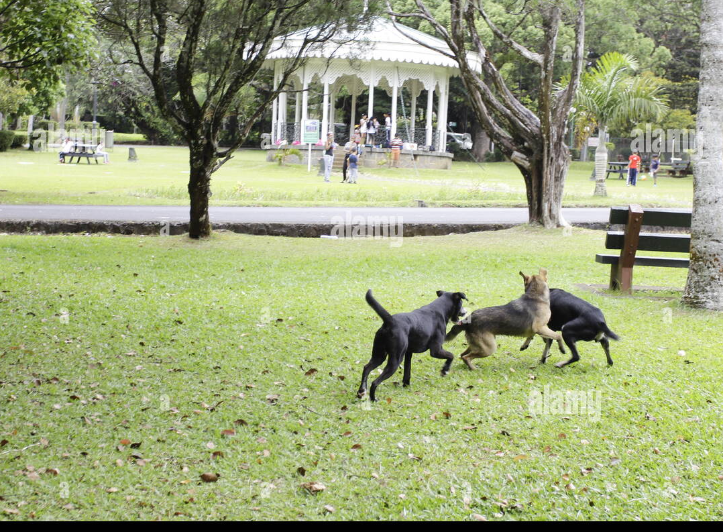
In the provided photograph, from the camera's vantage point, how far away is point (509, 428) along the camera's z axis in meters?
5.95

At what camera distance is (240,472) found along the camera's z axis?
5149mm

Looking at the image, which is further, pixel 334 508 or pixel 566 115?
pixel 566 115

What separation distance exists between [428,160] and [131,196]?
1910 cm

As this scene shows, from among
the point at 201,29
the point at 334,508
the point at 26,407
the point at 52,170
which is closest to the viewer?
the point at 334,508

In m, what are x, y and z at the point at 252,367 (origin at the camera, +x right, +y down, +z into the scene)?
(-0.90, 0.84, 7.30)

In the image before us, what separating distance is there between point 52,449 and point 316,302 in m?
4.92

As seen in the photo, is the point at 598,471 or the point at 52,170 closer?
the point at 598,471

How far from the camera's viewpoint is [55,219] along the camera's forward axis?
16342 mm

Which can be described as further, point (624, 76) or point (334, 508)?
point (624, 76)

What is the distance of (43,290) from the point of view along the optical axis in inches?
398

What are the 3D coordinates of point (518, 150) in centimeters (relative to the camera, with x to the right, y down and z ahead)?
(307, -226, 1723)

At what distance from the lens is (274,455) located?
17.7 ft

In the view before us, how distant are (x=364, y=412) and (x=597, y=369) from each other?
2273mm

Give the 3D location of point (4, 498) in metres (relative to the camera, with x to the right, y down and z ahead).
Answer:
(-1.90, 1.24, 4.72)

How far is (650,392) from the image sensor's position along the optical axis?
678 cm

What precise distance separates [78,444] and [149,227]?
11.0 metres

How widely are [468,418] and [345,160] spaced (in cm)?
2463

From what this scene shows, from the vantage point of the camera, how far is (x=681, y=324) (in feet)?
30.0

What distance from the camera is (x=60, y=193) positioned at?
22.2 metres

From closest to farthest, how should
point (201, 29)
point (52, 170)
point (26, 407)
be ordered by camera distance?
1. point (26, 407)
2. point (201, 29)
3. point (52, 170)

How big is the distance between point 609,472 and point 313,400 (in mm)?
2215
